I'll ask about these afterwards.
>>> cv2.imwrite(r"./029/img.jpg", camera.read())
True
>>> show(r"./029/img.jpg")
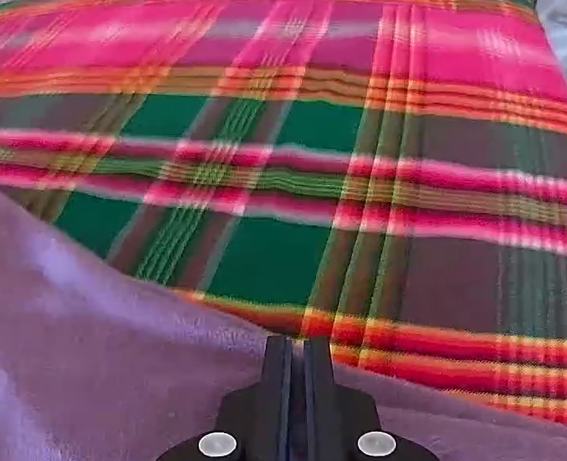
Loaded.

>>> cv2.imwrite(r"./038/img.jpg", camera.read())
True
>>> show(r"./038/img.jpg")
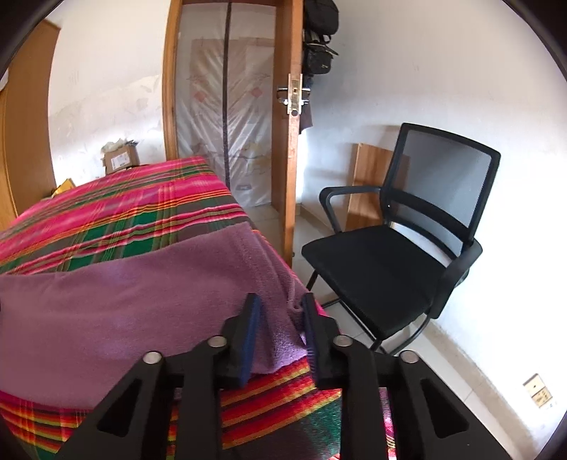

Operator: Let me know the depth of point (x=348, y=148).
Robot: The depth is 1130 mm.
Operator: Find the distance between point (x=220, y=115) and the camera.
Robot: Estimated at 1453 mm.
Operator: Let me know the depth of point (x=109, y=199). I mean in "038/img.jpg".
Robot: About 311 mm from the camera.
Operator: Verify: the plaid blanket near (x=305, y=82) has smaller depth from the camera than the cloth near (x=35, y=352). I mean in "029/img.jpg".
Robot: Nope.
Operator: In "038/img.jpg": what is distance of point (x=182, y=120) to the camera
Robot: 1342 mm or so.
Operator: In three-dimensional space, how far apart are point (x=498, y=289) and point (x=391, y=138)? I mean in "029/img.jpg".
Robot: I'd say 84 mm.
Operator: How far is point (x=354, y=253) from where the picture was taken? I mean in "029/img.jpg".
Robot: Point (x=354, y=253) sits about 161 mm away.
